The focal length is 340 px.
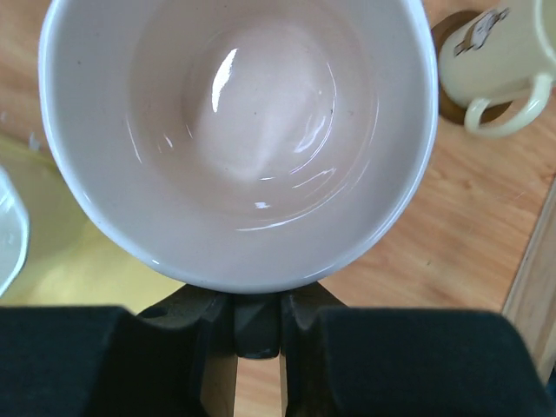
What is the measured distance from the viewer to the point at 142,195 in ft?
0.30

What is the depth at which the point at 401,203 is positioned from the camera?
7.7cm

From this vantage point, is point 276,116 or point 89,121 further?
point 276,116

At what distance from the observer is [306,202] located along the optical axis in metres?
0.11

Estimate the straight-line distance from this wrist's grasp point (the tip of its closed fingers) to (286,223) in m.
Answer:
0.05

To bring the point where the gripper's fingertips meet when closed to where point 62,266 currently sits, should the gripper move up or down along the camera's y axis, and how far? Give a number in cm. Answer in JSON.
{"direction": "down", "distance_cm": 2.6}

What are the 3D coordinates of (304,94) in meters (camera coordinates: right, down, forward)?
(0.011, -0.041, 0.122)

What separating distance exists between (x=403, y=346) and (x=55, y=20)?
3.45 inches

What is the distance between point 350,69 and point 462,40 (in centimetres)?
25.2

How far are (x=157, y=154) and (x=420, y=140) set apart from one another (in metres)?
0.07

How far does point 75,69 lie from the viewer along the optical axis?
7.7cm

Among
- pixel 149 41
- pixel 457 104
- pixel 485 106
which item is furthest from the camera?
pixel 457 104

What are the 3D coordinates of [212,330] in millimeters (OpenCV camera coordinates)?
(-12, 23, 64)

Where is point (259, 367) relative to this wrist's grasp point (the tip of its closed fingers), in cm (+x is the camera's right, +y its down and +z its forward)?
(-0.8, 11.9, 14.2)

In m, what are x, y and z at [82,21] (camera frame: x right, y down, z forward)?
(-0.043, -0.042, 0.075)

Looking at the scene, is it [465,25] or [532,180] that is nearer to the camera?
[465,25]

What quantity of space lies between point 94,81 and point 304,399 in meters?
0.08

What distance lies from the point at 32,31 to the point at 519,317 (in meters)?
0.49

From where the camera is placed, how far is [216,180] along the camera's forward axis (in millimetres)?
118

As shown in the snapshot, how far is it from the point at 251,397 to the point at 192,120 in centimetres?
25.9

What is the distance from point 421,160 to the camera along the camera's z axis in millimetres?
77

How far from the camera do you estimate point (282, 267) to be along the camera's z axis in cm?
8.7

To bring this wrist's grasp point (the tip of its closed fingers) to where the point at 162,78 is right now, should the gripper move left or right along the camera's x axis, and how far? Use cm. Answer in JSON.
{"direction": "left", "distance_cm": 2.9}

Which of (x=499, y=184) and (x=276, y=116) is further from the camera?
(x=499, y=184)

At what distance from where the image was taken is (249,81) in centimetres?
12.1

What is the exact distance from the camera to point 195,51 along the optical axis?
0.11 metres

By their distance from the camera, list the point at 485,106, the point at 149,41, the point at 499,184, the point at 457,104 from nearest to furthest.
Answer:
the point at 149,41
the point at 485,106
the point at 457,104
the point at 499,184
